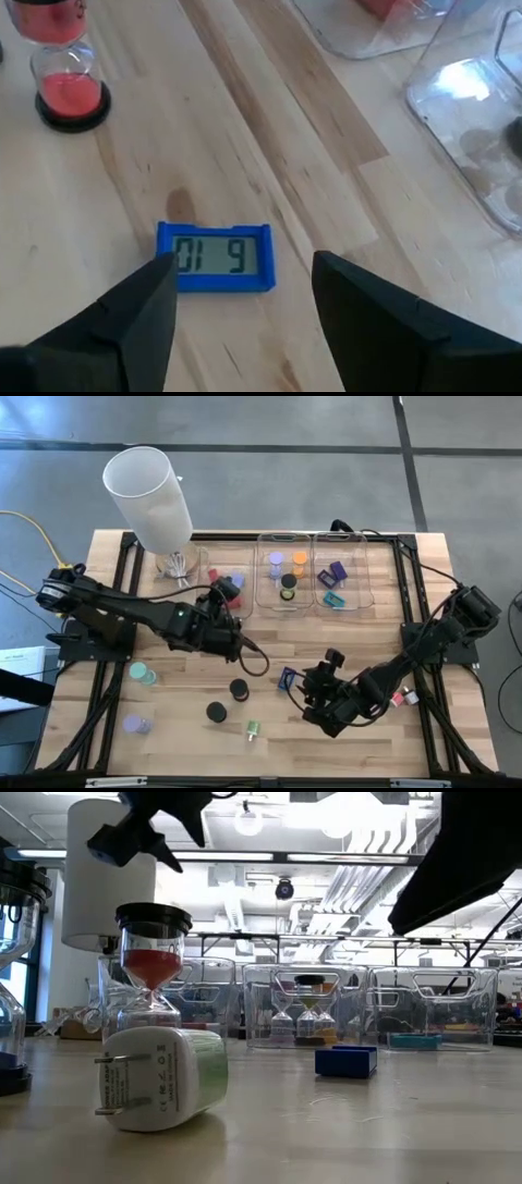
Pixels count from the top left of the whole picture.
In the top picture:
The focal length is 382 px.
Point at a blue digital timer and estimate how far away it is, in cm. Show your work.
Pixel: (215, 257)
Edge pixels: (215, 229), (215, 292)
Span in the image = 292 - 229 = 63 px
True span ≈ 3.4 cm
Depth = focal length · true span / span in the image = 382 · 3.4 / 63 = 20.6 cm
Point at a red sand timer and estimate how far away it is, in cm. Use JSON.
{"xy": [65, 71], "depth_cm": 21.0}
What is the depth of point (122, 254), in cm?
20.8
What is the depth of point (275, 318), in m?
0.204
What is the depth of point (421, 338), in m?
0.060
